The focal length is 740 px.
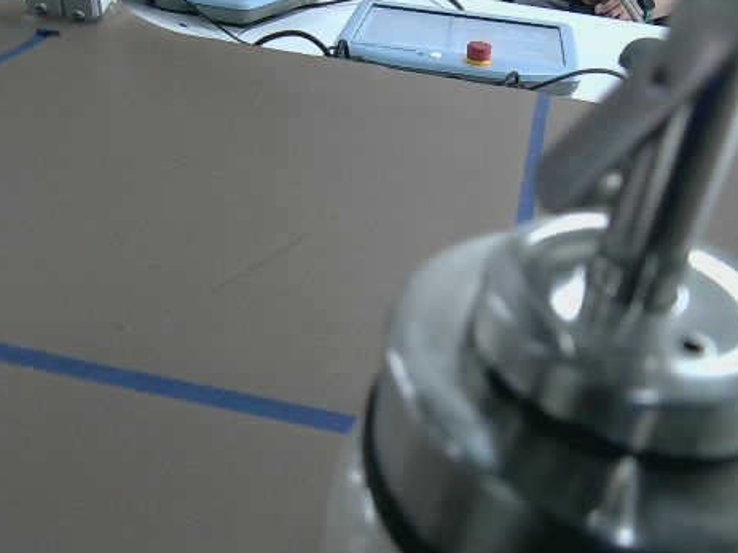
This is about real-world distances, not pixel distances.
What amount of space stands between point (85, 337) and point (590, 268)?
284 mm

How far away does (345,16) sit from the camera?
1.069 m

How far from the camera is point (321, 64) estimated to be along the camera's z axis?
61.8cm

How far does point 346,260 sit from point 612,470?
1.054ft

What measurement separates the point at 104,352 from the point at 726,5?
29.1cm

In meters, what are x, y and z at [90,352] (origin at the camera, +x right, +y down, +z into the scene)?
(-0.115, 0.032, 0.314)

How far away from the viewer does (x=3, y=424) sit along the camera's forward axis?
27.9 cm

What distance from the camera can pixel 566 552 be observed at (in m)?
0.063

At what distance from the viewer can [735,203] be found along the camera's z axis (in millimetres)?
471

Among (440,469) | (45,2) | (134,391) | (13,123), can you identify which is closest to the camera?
(440,469)

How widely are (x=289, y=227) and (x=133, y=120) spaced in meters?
0.164

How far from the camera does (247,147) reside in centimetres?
48.3

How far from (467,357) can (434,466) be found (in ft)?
0.039

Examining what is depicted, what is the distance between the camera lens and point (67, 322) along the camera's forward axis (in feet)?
1.079

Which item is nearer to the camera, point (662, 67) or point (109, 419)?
point (662, 67)

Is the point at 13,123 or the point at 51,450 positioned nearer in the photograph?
the point at 51,450

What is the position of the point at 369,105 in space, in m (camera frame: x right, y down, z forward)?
(0.000, -0.127, 0.554)

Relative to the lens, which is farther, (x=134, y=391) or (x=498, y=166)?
(x=498, y=166)

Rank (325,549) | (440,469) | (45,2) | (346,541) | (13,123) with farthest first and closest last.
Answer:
(45,2) > (13,123) > (325,549) > (346,541) > (440,469)

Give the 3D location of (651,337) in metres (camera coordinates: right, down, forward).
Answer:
(0.028, 0.006, 0.071)

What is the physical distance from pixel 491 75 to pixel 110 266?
0.597 meters

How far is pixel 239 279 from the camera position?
1.191ft

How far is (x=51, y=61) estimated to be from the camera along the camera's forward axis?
1.884ft
